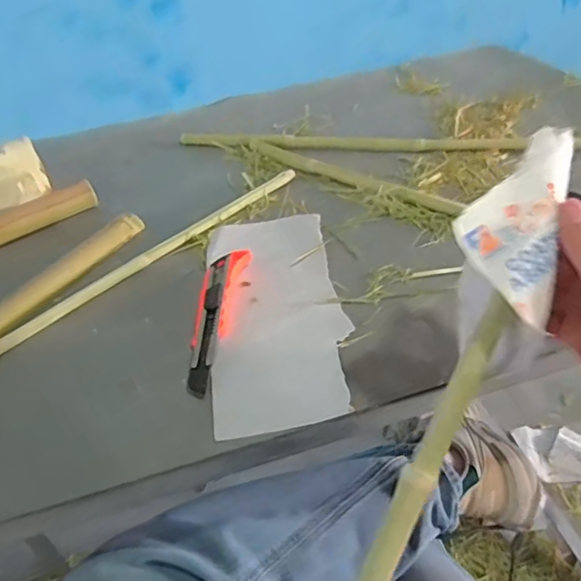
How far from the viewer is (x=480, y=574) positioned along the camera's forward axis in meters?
1.061

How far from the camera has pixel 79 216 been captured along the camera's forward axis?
0.670 metres

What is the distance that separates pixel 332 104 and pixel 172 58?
56.0 cm

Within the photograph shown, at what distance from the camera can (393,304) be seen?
49.5 centimetres

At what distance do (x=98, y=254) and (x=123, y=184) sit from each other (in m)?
0.138

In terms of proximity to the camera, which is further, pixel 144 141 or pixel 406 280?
pixel 144 141

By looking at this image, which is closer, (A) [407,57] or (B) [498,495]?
(B) [498,495]

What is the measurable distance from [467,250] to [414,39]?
122.0cm

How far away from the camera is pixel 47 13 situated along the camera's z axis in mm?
1101

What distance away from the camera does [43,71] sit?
1.139 m

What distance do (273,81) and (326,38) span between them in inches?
6.15

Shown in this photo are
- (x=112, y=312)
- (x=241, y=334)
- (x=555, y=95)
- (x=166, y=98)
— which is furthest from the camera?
(x=166, y=98)

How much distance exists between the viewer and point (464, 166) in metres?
0.668

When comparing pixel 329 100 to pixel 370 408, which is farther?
pixel 329 100

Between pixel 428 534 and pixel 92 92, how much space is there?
41.62 inches

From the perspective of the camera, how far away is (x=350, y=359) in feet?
1.491

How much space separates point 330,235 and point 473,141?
0.820 ft

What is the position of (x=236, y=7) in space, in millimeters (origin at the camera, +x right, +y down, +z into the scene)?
(-116, -606, 1223)

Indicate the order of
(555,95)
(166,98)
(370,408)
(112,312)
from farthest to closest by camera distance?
1. (166,98)
2. (555,95)
3. (112,312)
4. (370,408)

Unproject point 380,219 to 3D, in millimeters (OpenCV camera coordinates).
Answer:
(96, -75, 599)

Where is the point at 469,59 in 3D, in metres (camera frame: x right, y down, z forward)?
(0.301, -0.388, 0.955)

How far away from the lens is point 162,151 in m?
0.754

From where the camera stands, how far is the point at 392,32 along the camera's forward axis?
1.354 m
